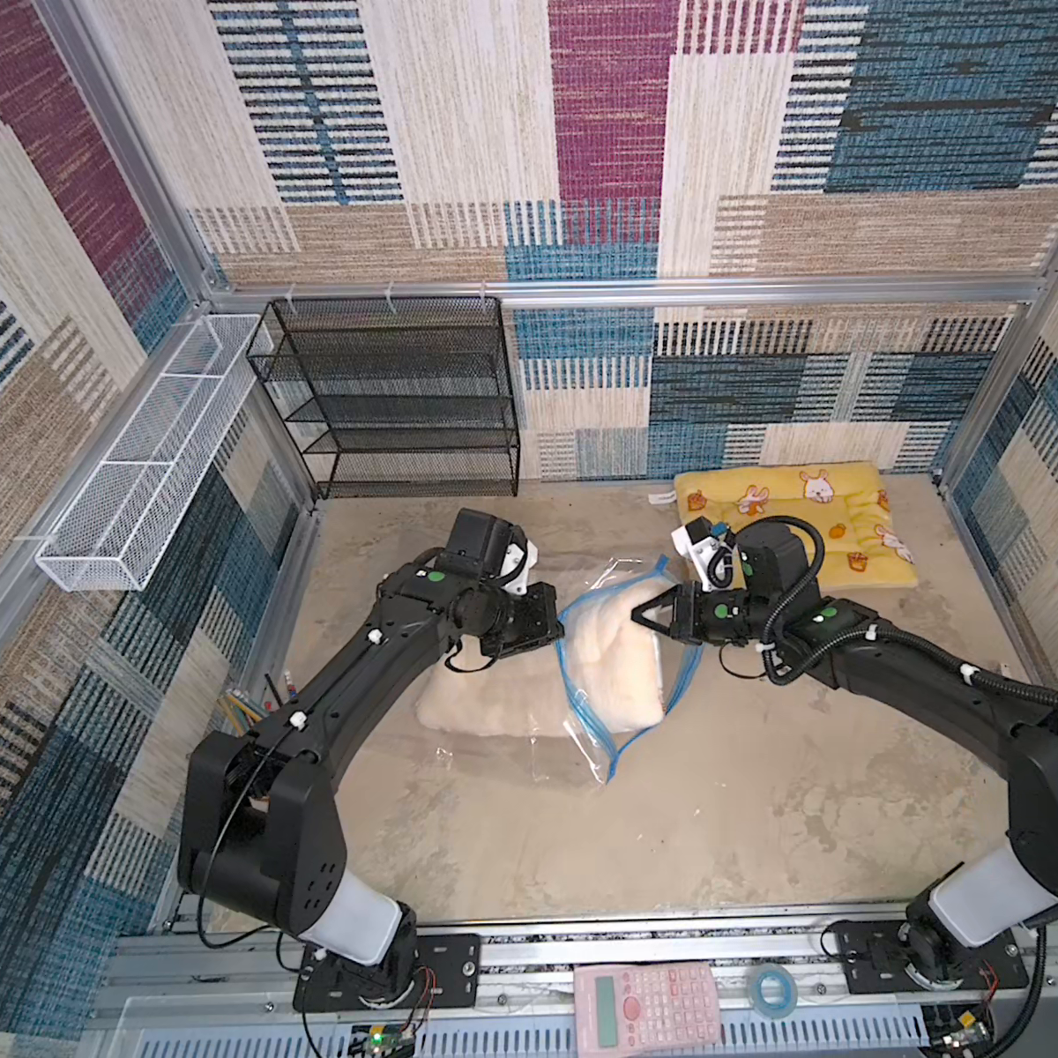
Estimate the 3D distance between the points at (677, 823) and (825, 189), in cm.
83.8
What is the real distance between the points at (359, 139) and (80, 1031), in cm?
104.7
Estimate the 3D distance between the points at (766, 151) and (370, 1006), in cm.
109.1
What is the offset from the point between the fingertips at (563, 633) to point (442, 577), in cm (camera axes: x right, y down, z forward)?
-10.1, -8.1, -22.5
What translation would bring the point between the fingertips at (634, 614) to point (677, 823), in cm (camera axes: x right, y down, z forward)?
5.6, 27.1, 3.0
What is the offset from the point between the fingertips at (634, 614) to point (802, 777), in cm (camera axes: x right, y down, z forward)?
22.7, 22.3, 6.5
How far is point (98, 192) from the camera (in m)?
0.761
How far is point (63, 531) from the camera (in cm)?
66.4
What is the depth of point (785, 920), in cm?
80.2
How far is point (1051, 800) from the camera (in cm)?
44.5
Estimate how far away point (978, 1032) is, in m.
0.727
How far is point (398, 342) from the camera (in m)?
1.047
